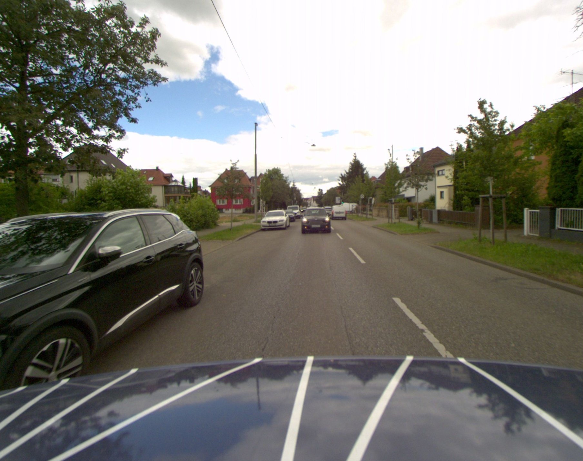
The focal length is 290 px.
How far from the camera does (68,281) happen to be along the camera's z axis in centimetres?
277

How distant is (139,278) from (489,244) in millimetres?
11202

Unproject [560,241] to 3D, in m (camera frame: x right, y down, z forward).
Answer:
(9.82, 0.42, 10.08)

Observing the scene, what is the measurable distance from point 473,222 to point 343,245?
8960 millimetres

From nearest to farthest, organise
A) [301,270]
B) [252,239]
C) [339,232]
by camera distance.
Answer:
[301,270] < [252,239] < [339,232]

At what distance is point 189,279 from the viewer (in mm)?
4914

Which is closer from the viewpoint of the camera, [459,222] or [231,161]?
[459,222]

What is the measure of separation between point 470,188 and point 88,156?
57.0 ft

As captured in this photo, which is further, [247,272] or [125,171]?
[125,171]

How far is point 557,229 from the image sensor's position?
10.3 metres

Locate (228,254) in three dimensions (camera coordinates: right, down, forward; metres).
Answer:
(-2.42, 0.89, 11.81)

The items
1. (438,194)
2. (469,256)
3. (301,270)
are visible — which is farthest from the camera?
(438,194)

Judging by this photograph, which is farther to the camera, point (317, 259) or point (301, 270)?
point (317, 259)

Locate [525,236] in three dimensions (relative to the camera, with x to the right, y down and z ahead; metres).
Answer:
(10.40, 0.26, 12.40)

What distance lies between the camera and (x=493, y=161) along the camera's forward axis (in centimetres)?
884

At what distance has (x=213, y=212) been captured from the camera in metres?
24.1

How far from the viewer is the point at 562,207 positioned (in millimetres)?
9965

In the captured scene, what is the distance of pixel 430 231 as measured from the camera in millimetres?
15966

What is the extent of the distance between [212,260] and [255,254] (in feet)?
5.32

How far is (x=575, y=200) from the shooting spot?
380 inches

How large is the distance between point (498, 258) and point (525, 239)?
5268 millimetres

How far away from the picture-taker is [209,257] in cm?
1115

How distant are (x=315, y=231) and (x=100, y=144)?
14.8 m
